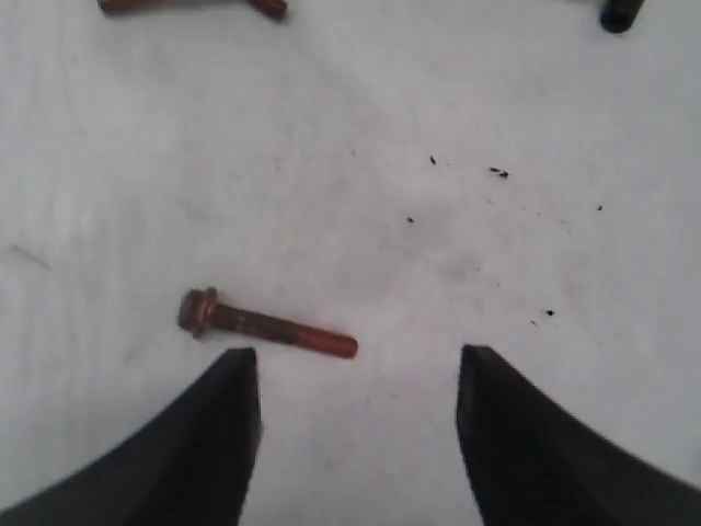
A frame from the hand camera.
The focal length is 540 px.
### Depth reading at the copper bolt seen at <266, 324>? A rough figure will do.
About 0.22 meters from the camera.

### What distance separates the spot at pixel <210, 253> from the camera? A rough figure will do.
Close to 0.22 meters.

### Please identify which of the spot at pixel <326, 254> and the spot at pixel <8, 476> is nearest the camera.
The spot at pixel <8, 476> is nearer.

### Work out which of the spot at pixel <45, 315> and the spot at pixel <456, 64> is closer to the camera.
The spot at pixel <45, 315>, by the look of it.

### closer one? the spot at pixel <602, 158> / the spot at pixel <82, 484>
The spot at pixel <82, 484> is nearer the lens.

